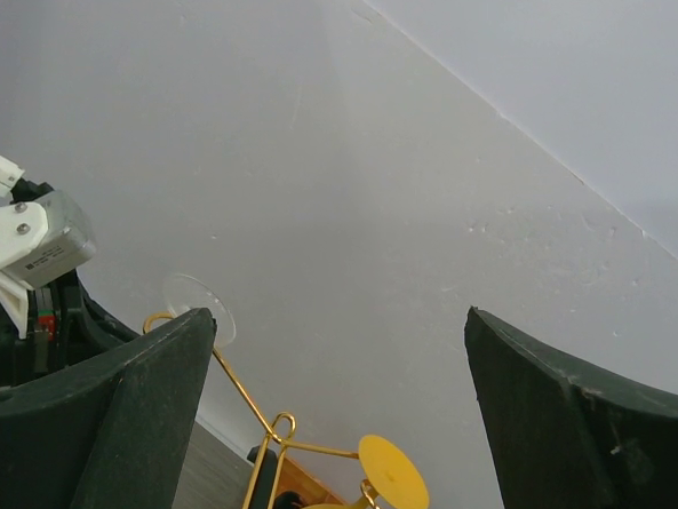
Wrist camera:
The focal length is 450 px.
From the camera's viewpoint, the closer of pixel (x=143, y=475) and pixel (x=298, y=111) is pixel (x=143, y=475).
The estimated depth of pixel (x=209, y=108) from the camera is 579 mm.
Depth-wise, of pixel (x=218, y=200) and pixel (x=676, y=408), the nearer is pixel (x=676, y=408).
